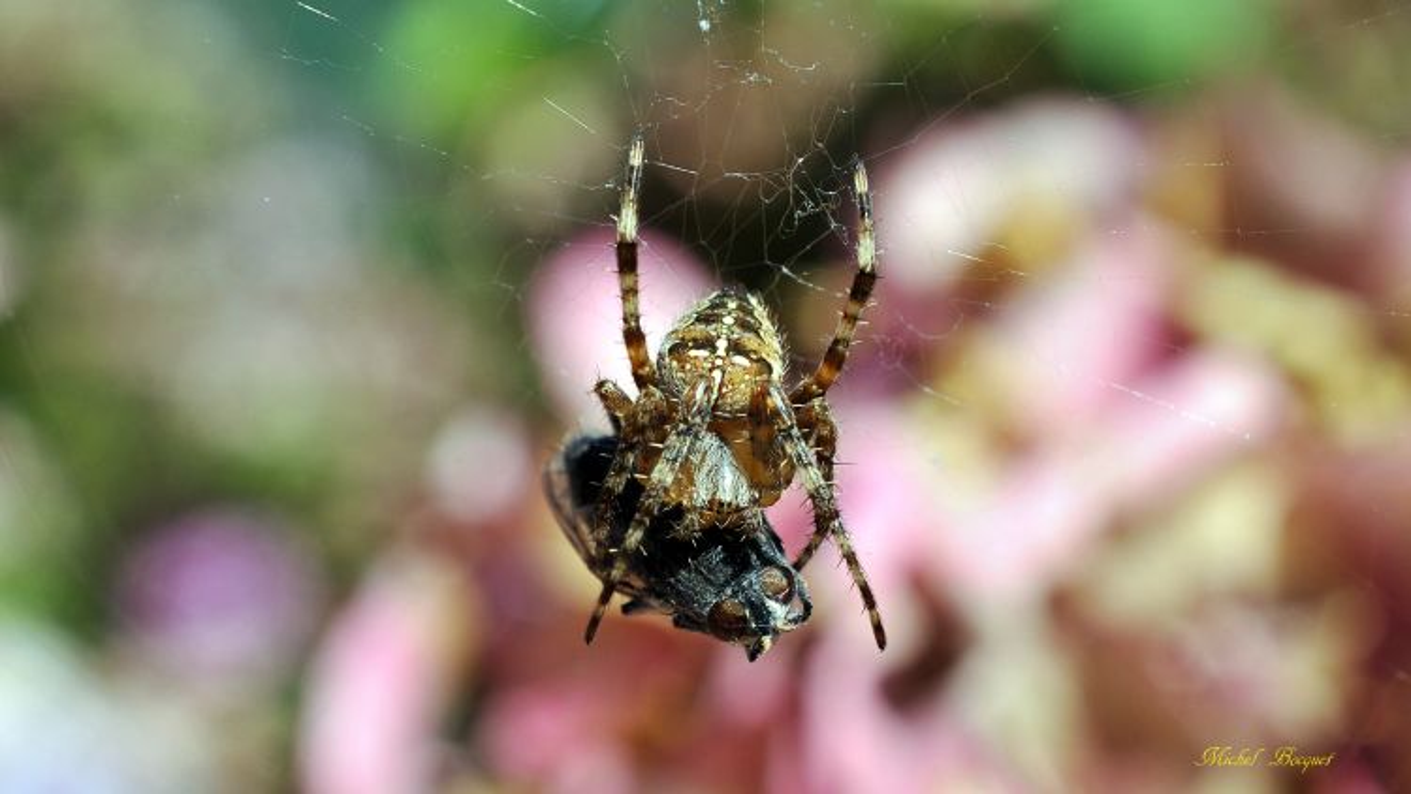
### Can you estimate how far the spot at pixel 1050,204 is from the spider located at 723,414? No need to be exact. Use a full sentence.
The spider located at 723,414 and the spot at pixel 1050,204 sit about 2 cm from each other.

### Is the spot at pixel 1116,638 more distant from the camera than 21 cm?
Nope

### If I'm looking through this camera, how far away is the spider located at 723,414? No need to be exact. Use a full sentence.
The distance between the lens and the spider located at 723,414 is 10 cm.

### Report the point-to-point distance between the spot at pixel 1116,638 and the spot at pixel 1048,121. No need to be exact. Use a full sentence.
The distance separating the spot at pixel 1116,638 and the spot at pixel 1048,121 is roughly 3 cm.

